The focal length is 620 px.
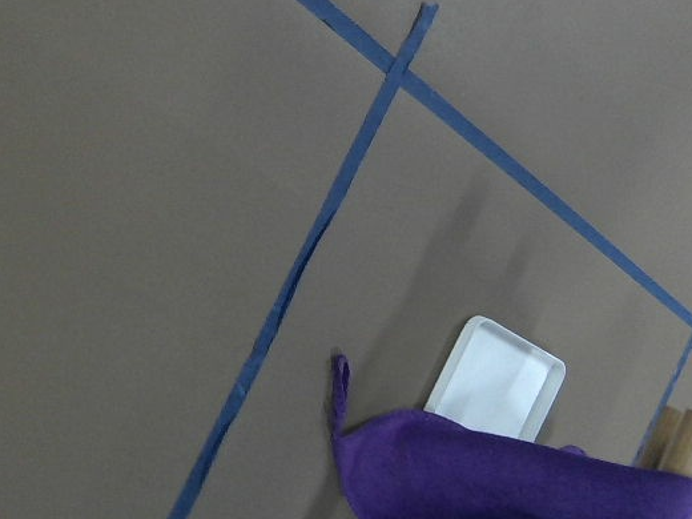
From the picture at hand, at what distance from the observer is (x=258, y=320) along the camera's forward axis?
1.016ft

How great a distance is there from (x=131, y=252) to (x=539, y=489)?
0.746ft

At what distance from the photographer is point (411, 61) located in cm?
32.5

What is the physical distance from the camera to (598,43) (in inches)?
15.83

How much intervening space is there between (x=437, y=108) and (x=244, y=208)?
0.125m

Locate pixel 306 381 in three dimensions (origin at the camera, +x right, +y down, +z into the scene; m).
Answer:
(-0.021, 0.066, 0.335)

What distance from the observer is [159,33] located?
252mm

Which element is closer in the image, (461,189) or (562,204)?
(461,189)

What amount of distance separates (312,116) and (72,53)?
0.364 feet

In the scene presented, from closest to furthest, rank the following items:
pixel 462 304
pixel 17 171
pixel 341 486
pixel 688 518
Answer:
pixel 17 171 → pixel 688 518 → pixel 341 486 → pixel 462 304

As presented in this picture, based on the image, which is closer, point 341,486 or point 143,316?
point 143,316

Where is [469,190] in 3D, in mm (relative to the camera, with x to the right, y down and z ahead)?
(73, -41, 371)

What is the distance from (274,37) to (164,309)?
0.438ft

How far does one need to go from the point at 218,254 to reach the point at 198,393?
0.229ft

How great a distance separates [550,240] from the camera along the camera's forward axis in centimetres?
42.4

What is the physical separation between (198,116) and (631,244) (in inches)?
13.87

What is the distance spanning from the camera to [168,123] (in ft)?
0.860

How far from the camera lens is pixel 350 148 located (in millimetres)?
317

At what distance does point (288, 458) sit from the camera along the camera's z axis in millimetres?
340

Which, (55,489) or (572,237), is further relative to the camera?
(572,237)

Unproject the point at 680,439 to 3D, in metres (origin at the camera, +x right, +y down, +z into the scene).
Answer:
(0.162, 0.087, 0.308)

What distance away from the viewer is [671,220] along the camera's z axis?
501mm

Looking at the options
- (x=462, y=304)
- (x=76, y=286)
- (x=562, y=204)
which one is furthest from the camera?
(x=562, y=204)
